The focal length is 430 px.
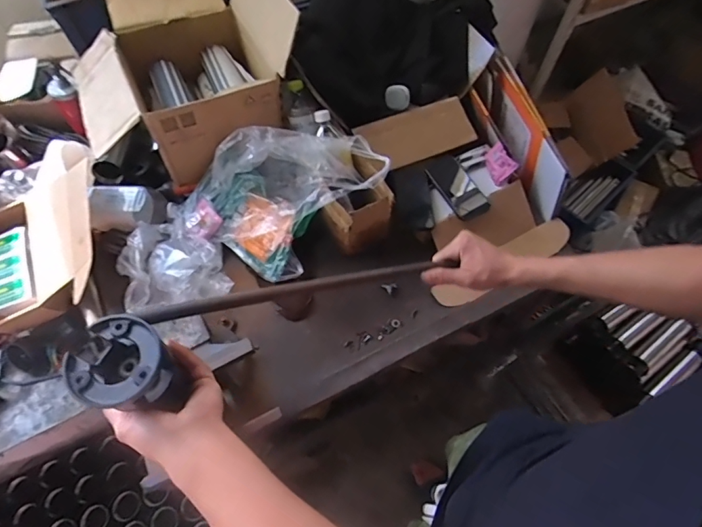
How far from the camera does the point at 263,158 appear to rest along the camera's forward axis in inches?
33.18

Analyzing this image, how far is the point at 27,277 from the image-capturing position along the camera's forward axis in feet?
2.98

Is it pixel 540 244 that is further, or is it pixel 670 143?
pixel 670 143

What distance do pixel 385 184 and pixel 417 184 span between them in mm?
117

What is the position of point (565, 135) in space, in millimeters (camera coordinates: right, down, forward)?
(934, -557, 1892)

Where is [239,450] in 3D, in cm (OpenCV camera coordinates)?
(-9.7, 16.2, 37.7)

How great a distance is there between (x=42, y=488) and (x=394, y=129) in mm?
1285

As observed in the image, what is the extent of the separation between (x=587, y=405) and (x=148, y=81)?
1.58 meters

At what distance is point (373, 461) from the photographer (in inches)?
56.75

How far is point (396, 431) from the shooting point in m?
1.45

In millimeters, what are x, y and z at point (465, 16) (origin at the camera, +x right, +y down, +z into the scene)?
(290, -622, 1095)

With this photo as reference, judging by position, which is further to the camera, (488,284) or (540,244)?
(540,244)

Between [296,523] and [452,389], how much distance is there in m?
1.17

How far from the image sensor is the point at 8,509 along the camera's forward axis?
111.3 centimetres

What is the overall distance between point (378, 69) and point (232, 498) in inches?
36.91

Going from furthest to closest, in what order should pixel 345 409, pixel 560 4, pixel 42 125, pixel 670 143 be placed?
pixel 670 143
pixel 560 4
pixel 345 409
pixel 42 125

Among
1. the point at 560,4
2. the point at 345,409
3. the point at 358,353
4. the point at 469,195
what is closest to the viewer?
the point at 358,353

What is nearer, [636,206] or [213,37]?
[213,37]

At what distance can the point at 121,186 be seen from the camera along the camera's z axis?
985 millimetres

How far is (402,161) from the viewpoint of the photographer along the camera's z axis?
40.93 inches

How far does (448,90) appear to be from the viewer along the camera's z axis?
1.09 metres

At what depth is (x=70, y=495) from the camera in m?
1.14

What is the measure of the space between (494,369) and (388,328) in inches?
32.65
